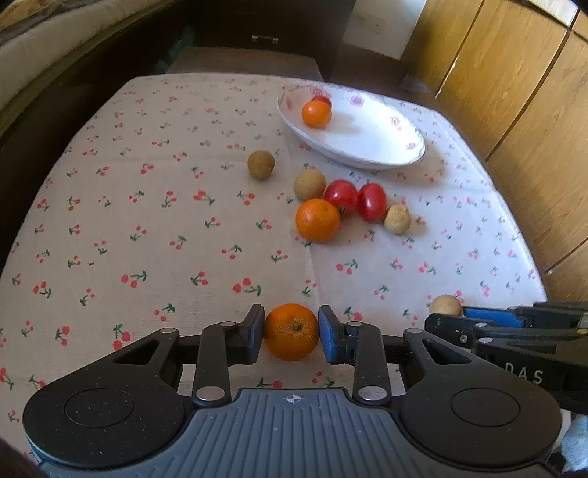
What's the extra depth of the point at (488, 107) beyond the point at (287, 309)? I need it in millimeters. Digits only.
519
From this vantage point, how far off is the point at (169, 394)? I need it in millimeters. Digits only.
57
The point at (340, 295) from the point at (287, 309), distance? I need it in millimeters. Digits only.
66
